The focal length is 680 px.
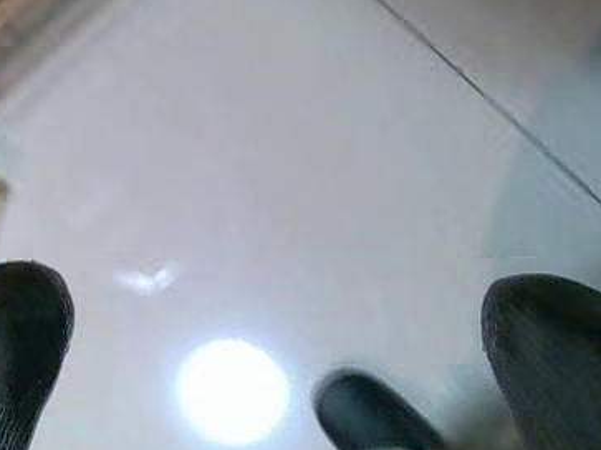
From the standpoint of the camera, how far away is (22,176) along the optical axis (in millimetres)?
672

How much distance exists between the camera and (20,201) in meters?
0.669

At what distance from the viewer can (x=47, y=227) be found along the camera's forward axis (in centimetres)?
66.7

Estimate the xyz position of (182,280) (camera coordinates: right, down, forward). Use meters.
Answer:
(-0.120, 0.057, 0.674)

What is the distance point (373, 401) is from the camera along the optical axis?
25.21 inches

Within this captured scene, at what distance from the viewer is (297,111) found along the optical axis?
688mm

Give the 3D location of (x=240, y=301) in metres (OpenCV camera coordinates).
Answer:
(-0.060, 0.077, 0.670)

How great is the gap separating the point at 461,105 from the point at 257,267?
0.850 ft

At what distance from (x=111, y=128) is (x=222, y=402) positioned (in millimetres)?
300

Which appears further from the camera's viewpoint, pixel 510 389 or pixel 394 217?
pixel 394 217

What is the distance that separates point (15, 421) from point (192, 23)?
2.150 feet

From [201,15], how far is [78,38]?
0.132 metres

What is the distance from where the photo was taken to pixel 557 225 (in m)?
0.659

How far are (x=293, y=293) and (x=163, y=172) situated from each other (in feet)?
0.590

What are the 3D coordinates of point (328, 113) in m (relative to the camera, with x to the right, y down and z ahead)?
(0.027, -0.113, 0.689)

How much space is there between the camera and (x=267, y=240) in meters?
0.675

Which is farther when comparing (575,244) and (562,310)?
(575,244)

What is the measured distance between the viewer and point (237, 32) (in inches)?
27.12

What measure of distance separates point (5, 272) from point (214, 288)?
1.941 ft

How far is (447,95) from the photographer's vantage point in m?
0.693

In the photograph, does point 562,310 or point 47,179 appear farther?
point 47,179
